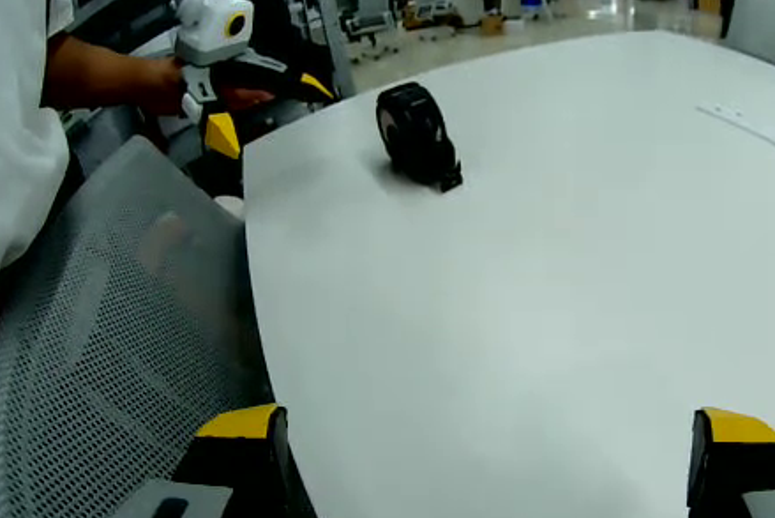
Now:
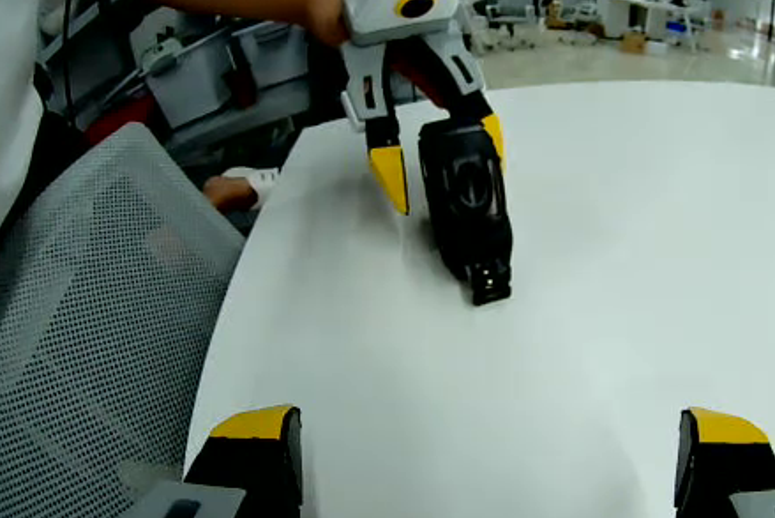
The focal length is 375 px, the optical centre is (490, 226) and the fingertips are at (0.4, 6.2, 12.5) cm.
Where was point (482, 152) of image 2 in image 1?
[425, 96]
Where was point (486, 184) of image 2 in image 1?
[432, 113]
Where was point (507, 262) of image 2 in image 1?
[452, 172]
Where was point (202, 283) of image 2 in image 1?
[218, 268]
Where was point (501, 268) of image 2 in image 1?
[449, 176]
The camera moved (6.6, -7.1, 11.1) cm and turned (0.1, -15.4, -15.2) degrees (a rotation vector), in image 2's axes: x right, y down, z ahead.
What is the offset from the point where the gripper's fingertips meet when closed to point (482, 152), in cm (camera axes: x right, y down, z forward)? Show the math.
In image 1: (425, 96)
Lens distortion: small
Corrected for the turn = (425, 96) rotated by (-0.1, 15.4, 15.2) degrees = (562, 97)
Parallax in x = 562 - 482 = 80 px
Pixels from centre = 562 - 490 = 72 px
Depth = (focal length * move right - pixels from centre * move ahead) / parallax = (375 * 6.6 - 72 * 11.1) / 80 = (2475 - 799.2) / 80 = 1675.8 / 80 = 20.9 cm
Right of the camera = (x - centre x) * depth / focal length = (482 - 490) * 20.9 / 375 = -0.4 cm
Down from the camera = (y - centre y) * depth / focal length = (152 - 226) * 20.9 / 375 = -4.1 cm
Offset = (right, down, depth) - fingertips = (-0.4, -4.1, 20.9) - (0.4, 6.2, 12.5) = (-0.8, -10.3, 8.4) cm
Between the fingers? no
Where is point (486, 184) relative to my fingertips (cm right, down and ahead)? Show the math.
In image 1: (432, 113)
Lens distortion: small
Corrected for the turn = (432, 113) rotated by (-0.1, 15.4, 15.2) degrees = (564, 115)
Parallax in x = 564 - 486 = 78 px
Pixels from centre = 564 - 490 = 74 px
Depth = (focal length * move right - pixels from centre * move ahead) / parallax = (375 * 6.6 - 74 * 11.1) / 78 = (2475 - 821.4) / 78 = 1653.6 / 78 = 21.2 cm
Right of the camera = (x - centre x) * depth / focal length = (486 - 490) * 21.2 / 375 = -0.2 cm
Down from the camera = (y - centre y) * depth / focal length = (184 - 226) * 21.2 / 375 = -2.4 cm
Offset = (right, down, depth) - fingertips = (-0.2, -2.4, 21.2) - (0.4, 6.2, 12.5) = (-0.6, -8.6, 8.7) cm
Between the fingers? no
